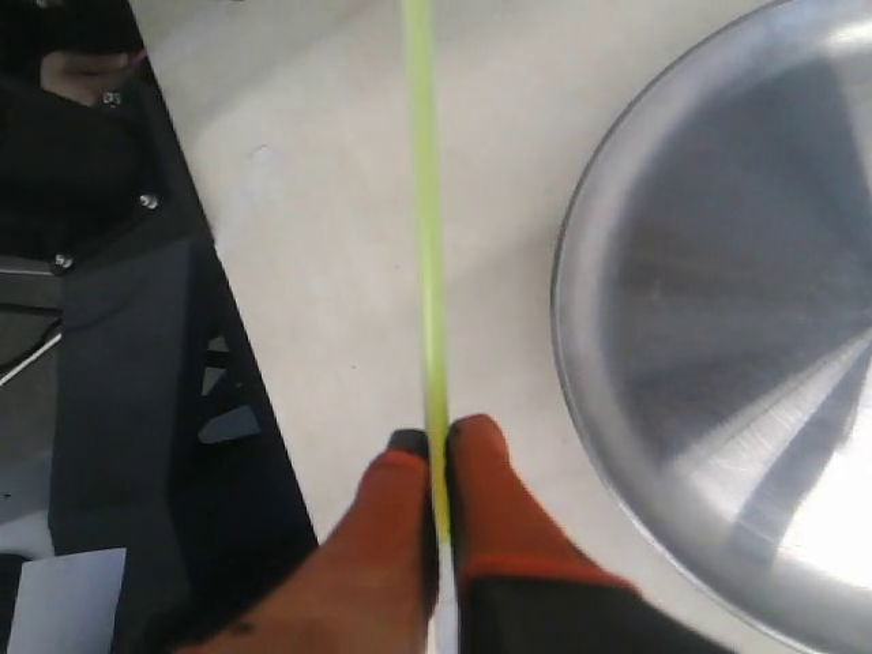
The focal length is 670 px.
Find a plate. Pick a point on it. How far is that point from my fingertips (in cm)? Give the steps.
Where the fingertips would meet: pixel (441, 485), depth ≈ 12.0 cm
Plate: pixel (713, 275), depth ≈ 28.1 cm
Ahead = object depth − fingertip depth = 28.1 − 12.0 = 16.1 cm
Right of the fingertips ≈ 11.5 cm
Down from the fingertips ≈ -4.3 cm
Straight-line distance = √(ahead² + right² + down²) = √(16.1² + 11.5² + (-4.3)²) = 20.2 cm
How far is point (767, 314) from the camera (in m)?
0.272
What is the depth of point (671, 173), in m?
0.288
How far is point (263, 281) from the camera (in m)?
0.369
